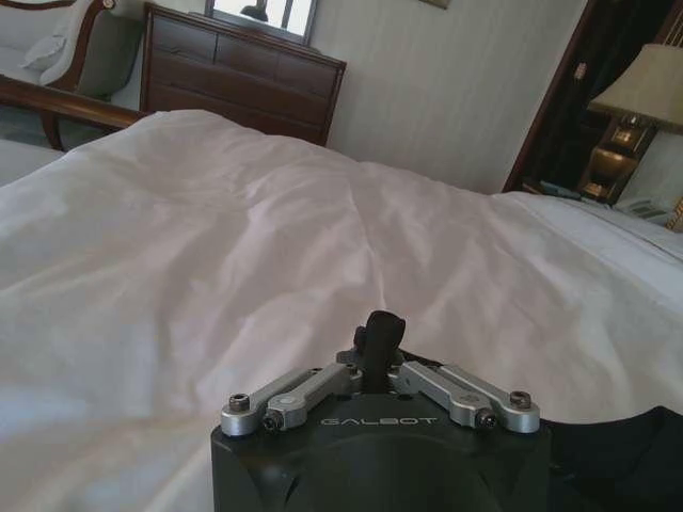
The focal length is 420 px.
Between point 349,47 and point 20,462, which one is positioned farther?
point 349,47

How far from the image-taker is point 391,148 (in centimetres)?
329.1

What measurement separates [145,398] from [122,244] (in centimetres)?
20.7

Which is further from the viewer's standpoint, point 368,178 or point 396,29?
point 396,29

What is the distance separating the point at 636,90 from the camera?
6.259 feet

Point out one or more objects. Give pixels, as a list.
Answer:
- shirt [630, 460]

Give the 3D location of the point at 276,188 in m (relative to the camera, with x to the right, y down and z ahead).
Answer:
(-0.124, -0.136, 0.782)

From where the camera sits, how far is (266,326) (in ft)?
1.31

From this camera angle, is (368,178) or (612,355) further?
(368,178)

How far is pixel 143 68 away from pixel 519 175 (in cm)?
277.2

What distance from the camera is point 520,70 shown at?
123.11 inches

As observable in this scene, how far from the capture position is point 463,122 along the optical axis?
325.4 centimetres

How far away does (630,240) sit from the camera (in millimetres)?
995

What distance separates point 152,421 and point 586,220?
3.873ft

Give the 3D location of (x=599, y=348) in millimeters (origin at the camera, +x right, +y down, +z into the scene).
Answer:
(337, 114, 552)

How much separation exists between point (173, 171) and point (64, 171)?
22.8 cm

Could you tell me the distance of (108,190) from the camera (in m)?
0.55

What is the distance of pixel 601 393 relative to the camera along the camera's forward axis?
17.90 inches
